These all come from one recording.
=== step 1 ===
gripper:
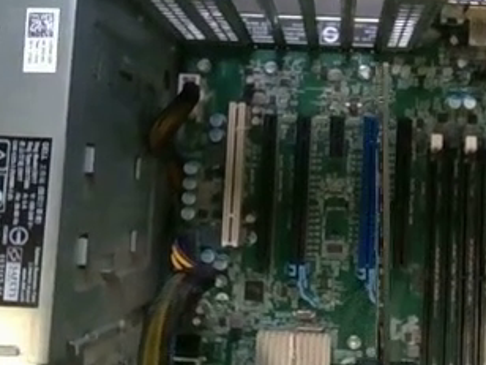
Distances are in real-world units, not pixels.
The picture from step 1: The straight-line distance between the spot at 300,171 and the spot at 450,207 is 94 mm.
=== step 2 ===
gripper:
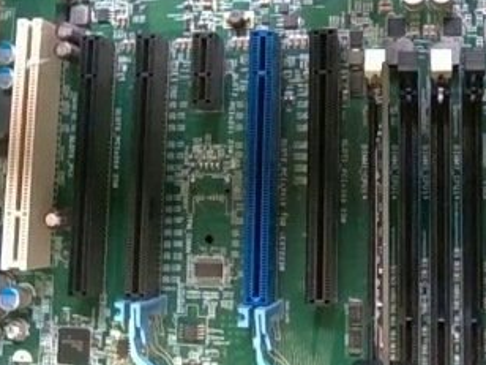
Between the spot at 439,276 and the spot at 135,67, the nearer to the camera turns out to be the spot at 439,276.
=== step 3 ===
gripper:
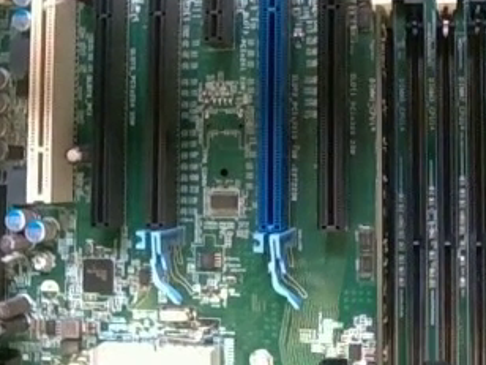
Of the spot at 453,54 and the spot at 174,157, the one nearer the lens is the spot at 453,54.
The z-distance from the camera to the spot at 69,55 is 236 mm.
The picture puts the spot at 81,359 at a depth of 242 mm.
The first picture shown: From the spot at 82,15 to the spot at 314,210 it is 186 mm.
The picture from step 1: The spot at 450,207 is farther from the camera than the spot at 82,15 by 109 mm.
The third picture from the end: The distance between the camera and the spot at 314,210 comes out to 383 mm.
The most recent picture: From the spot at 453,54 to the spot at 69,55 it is 138 mm.
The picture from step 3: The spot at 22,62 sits 243 mm from the camera.
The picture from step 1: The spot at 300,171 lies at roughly 379 mm from the camera.
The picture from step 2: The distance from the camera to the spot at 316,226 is 204 mm.
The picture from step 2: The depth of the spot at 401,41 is 203 mm.
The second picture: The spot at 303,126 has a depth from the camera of 211 mm.
